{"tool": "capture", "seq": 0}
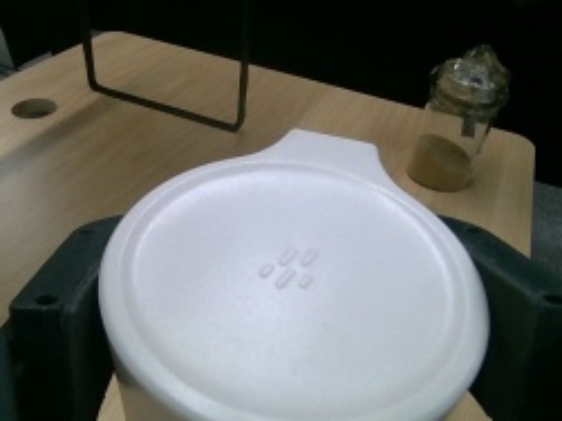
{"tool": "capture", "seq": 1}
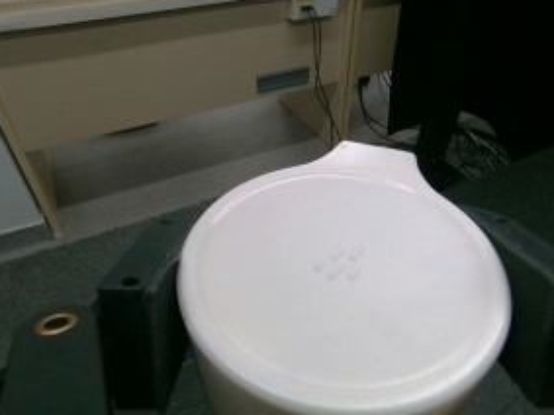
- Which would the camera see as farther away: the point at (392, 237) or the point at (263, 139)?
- the point at (263, 139)
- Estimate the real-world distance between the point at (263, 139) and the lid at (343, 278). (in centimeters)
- around 203.9 cm
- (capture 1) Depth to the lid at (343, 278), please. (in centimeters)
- around 7.9 cm
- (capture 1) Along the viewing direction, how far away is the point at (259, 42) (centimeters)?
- around 153.0 cm
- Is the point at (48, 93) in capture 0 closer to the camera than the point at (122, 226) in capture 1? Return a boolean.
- true
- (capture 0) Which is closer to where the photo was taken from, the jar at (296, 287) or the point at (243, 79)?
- the jar at (296, 287)
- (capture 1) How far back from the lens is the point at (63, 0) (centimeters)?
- around 119.8 cm
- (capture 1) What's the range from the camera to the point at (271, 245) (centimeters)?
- around 8.4 cm
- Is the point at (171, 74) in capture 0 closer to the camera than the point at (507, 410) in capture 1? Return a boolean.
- false
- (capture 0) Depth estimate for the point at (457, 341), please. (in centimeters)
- around 7.5 cm
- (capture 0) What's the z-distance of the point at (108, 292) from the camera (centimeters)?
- around 7.3 cm
